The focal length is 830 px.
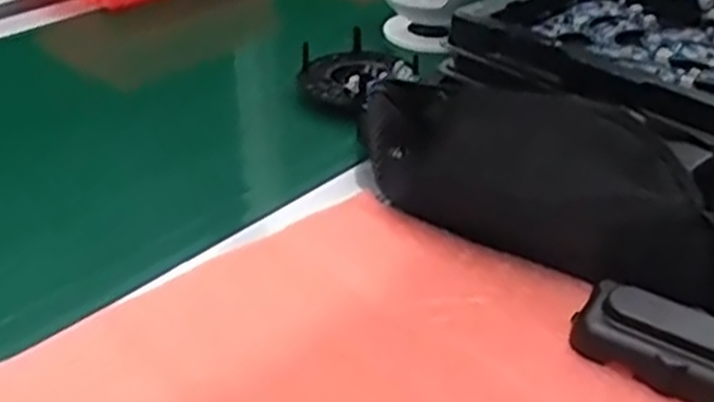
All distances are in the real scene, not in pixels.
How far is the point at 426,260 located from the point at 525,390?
0.115 meters

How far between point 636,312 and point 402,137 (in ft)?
0.714

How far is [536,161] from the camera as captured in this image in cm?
49.3

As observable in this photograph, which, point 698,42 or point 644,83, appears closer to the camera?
point 644,83

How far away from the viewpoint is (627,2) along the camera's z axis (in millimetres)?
677

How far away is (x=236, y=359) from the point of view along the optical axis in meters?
0.427

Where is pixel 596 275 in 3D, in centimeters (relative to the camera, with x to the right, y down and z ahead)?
(13.8, 4.3, 47.6)

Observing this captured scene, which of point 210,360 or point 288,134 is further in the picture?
point 288,134

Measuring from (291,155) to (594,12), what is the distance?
58.4 cm

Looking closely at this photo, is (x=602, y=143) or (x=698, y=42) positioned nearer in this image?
(x=602, y=143)

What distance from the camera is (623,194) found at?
0.462m

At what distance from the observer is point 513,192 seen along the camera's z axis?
1.634ft

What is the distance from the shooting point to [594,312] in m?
0.431

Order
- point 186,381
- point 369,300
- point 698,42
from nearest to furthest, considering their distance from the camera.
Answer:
point 186,381
point 369,300
point 698,42

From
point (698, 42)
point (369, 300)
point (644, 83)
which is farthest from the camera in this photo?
point (698, 42)

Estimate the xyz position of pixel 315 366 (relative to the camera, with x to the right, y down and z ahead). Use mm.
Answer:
(-21, 85, 427)

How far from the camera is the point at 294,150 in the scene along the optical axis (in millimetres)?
1172

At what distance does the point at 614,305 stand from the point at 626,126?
12.3 cm

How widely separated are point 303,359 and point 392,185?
0.517ft

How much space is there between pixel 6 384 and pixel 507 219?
0.939ft

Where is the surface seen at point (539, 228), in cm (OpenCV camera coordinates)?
(10.7, 1.6, 48.7)

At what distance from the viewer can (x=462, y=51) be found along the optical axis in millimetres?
622

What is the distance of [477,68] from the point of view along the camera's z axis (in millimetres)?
613
